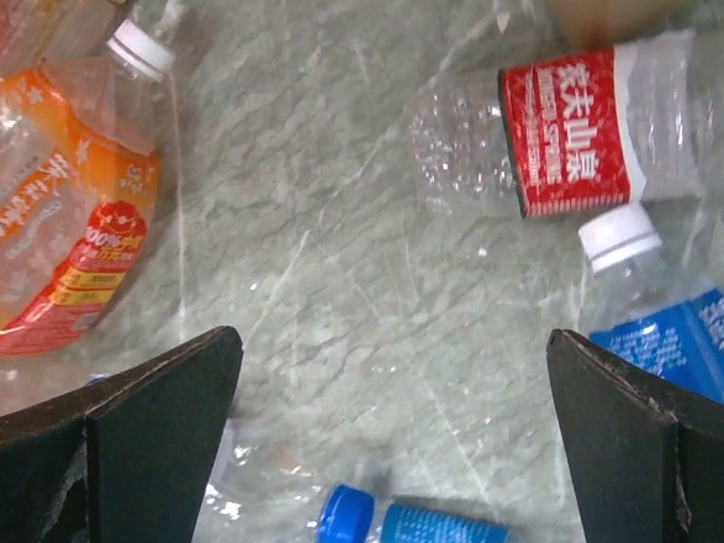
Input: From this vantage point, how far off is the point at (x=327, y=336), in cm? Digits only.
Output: 30.4
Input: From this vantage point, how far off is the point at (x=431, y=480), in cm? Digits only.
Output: 28.3
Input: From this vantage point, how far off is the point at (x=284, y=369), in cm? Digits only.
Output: 31.2
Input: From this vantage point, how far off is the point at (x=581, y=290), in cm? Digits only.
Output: 25.9
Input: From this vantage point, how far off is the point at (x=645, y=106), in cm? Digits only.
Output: 20.6
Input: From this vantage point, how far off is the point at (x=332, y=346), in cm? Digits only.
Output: 30.3
